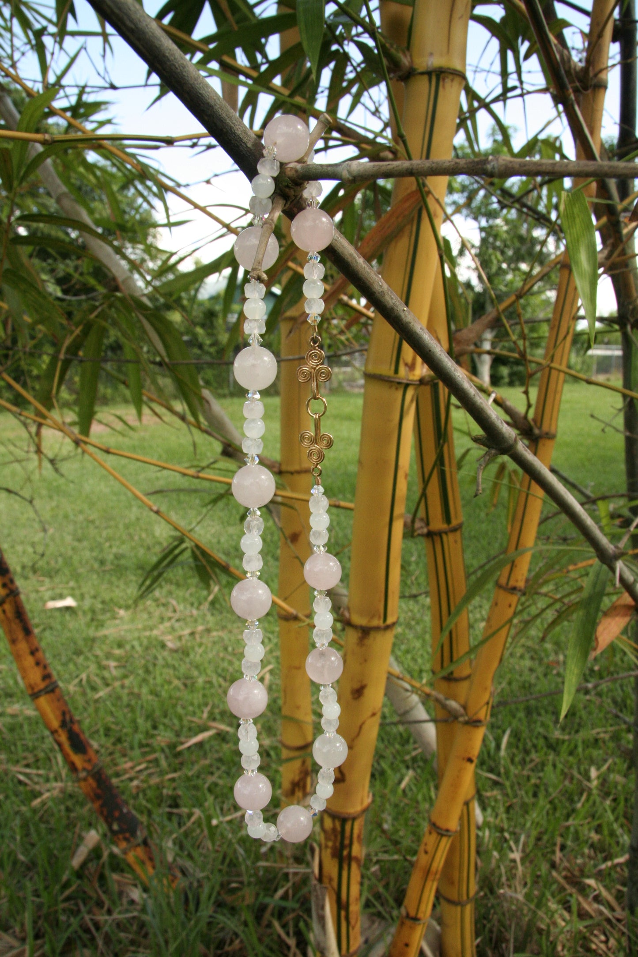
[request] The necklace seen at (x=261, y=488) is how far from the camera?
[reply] Roughly 32.6 cm.
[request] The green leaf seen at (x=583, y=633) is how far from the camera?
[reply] Roughly 43.5 cm.
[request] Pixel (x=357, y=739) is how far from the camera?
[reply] Roughly 50.5 cm.
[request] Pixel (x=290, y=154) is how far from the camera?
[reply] Roughly 29.2 cm.
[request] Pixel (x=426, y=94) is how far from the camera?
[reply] Roughly 43.1 cm.
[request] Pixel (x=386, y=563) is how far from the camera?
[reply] Roughly 48.3 cm.
